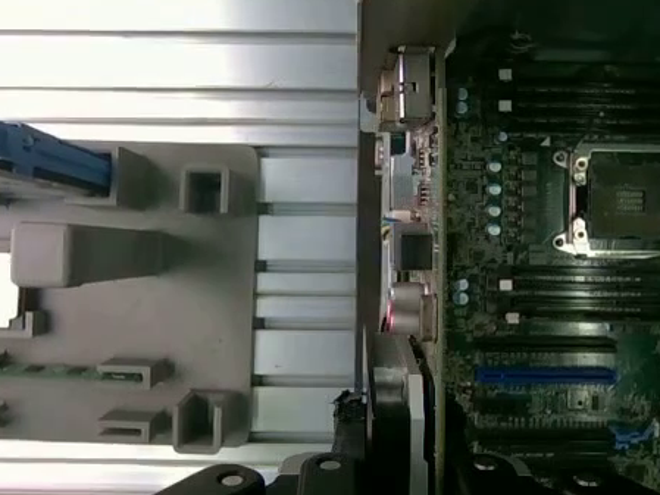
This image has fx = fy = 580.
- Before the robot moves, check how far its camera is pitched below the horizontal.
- 85°
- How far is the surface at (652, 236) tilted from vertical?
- 87°
